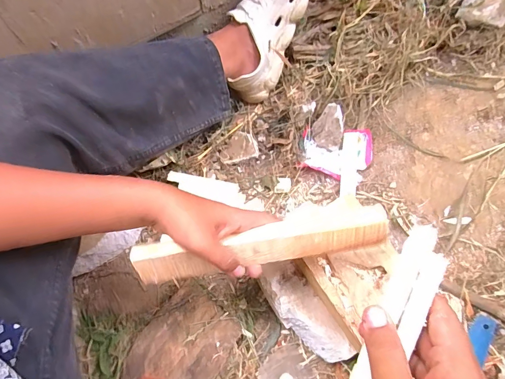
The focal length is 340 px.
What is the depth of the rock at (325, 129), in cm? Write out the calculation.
Edges: (330, 103), (330, 150)
Real span ≈ 9.1 cm
Apparent span = 150 - 103 = 47 px
Distance = focal length · real span / apparent span = 340 · 9.1 / 47 = 65.8 cm
